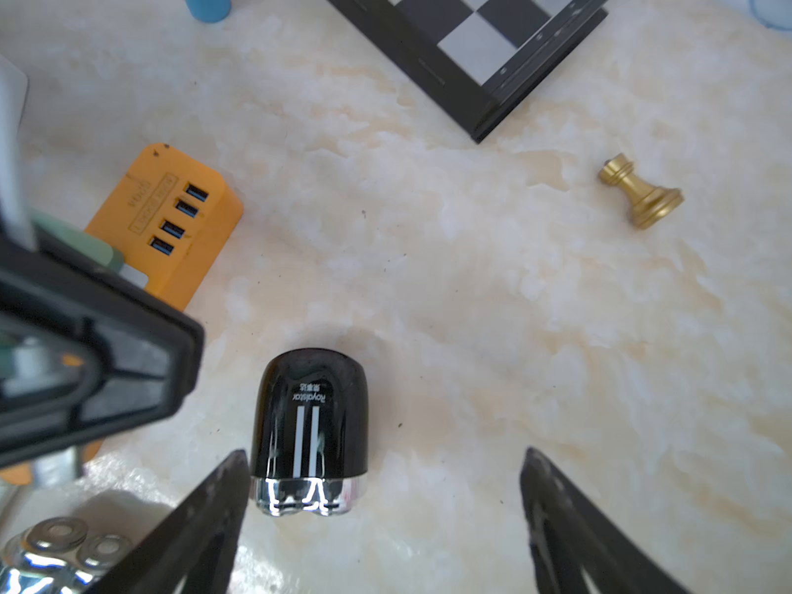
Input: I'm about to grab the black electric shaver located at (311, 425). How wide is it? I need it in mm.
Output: 54 mm
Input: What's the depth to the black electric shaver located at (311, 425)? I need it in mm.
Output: 157 mm
